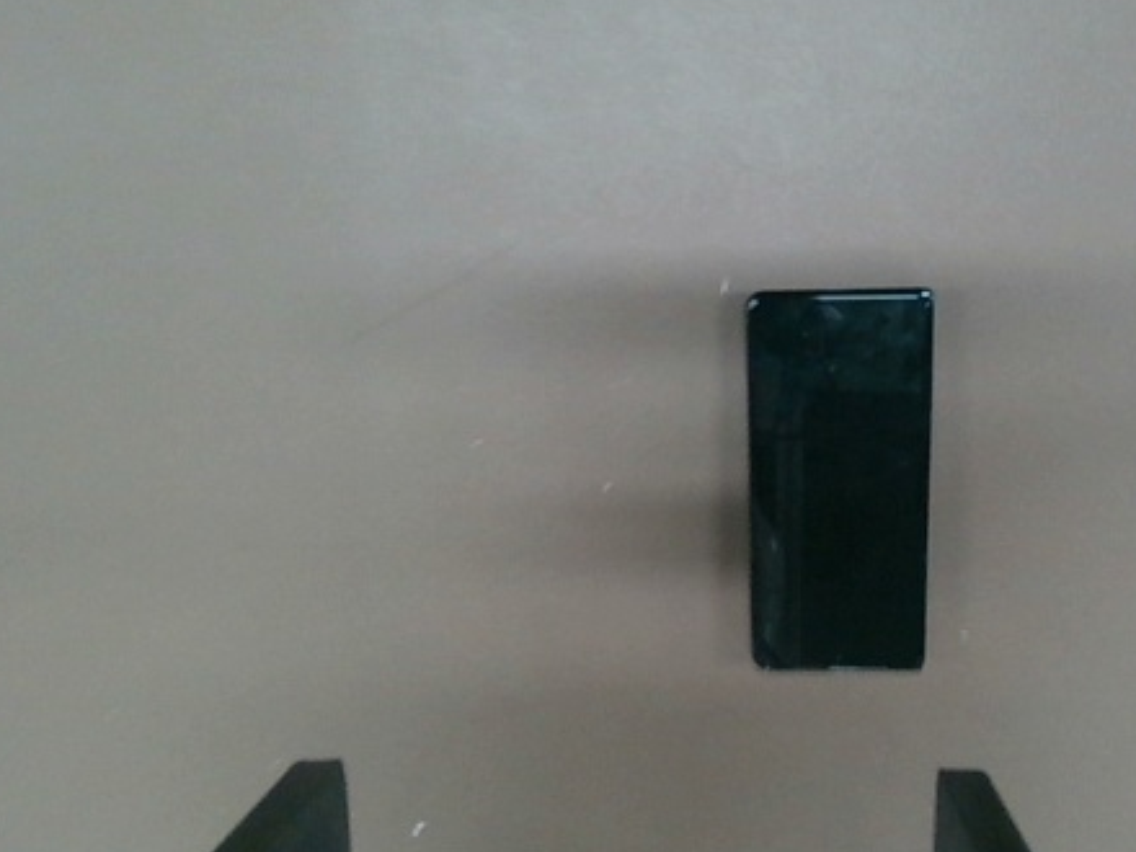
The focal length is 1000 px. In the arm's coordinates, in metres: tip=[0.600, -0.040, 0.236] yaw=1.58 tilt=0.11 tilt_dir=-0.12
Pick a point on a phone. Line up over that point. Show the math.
Phone: pixel (840, 478)
Going straight down, the gripper lands at: (691, 445)
Gap right in the picture ≈ 0.058 m
Gap up in the picture ≈ -0.011 m
Picture right, in the arm's axes = (cos(yaw), sin(yaw)) = (cos(1.58), sin(1.58)) = (-0.009, 1.000)
Picture up, in the arm's axes = (-sin(yaw), cos(yaw)) = (-1.000, -0.009)
Move = gap right × picture right + gap up × picture up = 0.058 × (-0.009, 1.000) + (-0.011) × (-1.000, -0.009) = (0.010, 0.058) m
New position = tip + move = (0.600, -0.040) + (0.010, 0.058) = (0.610, 0.018) m
Distance to move = √(0.010² + 0.058²) = 0.059 m
Lined up already (within 0.02 m)? 0.059 ≥ 0.02, so no
